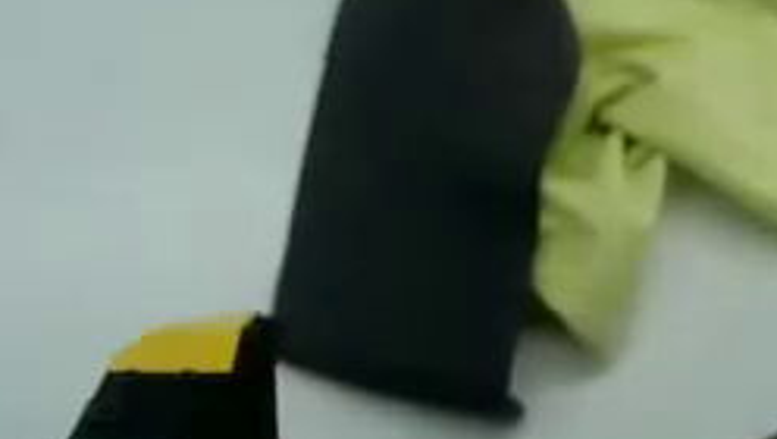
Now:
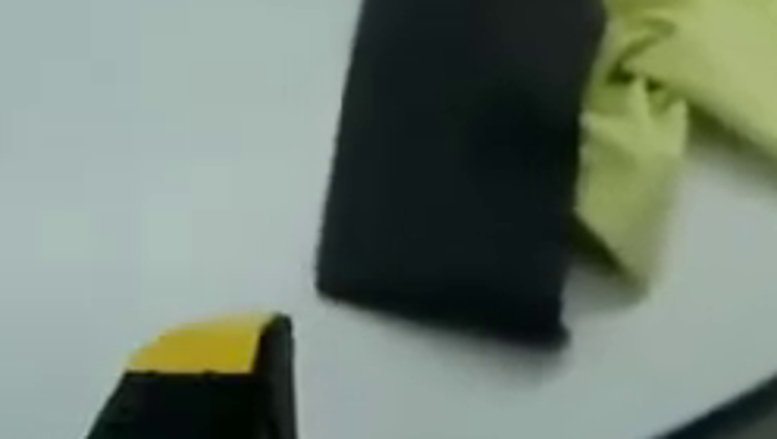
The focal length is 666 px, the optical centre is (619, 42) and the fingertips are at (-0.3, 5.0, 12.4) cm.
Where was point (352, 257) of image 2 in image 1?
[305, 319]
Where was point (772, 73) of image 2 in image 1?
[765, 120]
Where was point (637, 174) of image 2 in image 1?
[600, 245]
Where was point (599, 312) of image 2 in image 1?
[559, 383]
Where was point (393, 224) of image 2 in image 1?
[347, 286]
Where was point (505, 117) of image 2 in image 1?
[466, 176]
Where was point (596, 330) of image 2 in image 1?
[555, 402]
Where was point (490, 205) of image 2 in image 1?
[442, 274]
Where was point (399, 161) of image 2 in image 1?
[355, 222]
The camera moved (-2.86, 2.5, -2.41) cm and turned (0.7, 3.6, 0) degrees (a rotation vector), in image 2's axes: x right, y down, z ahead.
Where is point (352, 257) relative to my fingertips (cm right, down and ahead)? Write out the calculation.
Match in image 1: (305, 319)
Lens distortion: too large to triangulate
Depth by eye: about 21.9 cm
Right of the camera: about -9.7 cm
Down from the camera: about 7.8 cm
Offset = (right, down, depth) - fingertips = (-9.7, 7.8, 21.9) - (-0.3, 5.0, 12.4) = (-9.4, 2.8, 9.5) cm
If I closed now, would that point be between the fingertips? no
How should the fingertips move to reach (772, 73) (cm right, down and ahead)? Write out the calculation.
Match in image 1: (765, 120)
Lens distortion: small
Corrected for the turn = (765, 120) rotated by (-0.7, -3.6, 0) degrees = (722, 127)
Disparity in y = 127 - 73 = 54 px
Pixels from centre = 127 - 42 = 85 px
Depth = (focal length * move down - pixels from centre * move ahead) / disparity = (666 * 2.5 - 85 * (-2.41)) / 54 = (1665 - (-204.85)) / 54 = 1869.85 / 54 = 34.6 cm
Right of the camera = (x - centre x) * depth / focal length = (772 - 619) * 34.6 / 666 = 7.9 cm
Down from the camera = (y - centre y) * depth / focal length = (73 - 42) * 34.6 / 666 = 1.6 cm
Offset = (right, down, depth) - fingertips = (7.9, 1.6, 34.6) - (-0.3, 5.0, 12.4) = (8.2, -3.4, 22.2) cm
If I closed now, would that point be between the fingertips? no
